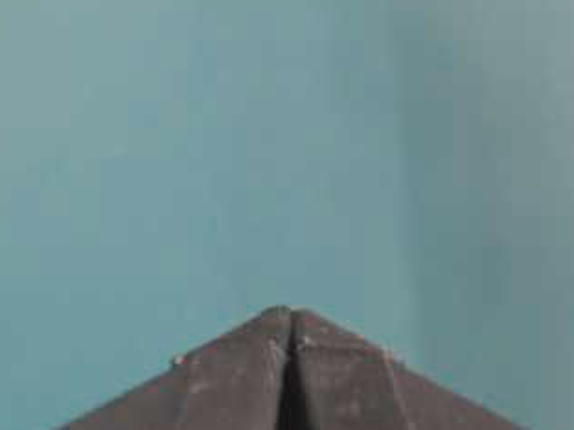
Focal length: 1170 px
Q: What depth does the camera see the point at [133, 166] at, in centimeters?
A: About 35.8 centimeters.
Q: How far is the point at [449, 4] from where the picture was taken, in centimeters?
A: The point at [449, 4] sits about 39.5 centimeters away.
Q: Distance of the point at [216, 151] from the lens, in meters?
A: Somewhere near 0.362 meters.
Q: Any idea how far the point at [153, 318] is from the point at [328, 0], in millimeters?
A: approx 128 millimeters
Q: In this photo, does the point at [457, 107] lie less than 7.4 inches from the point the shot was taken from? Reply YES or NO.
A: NO
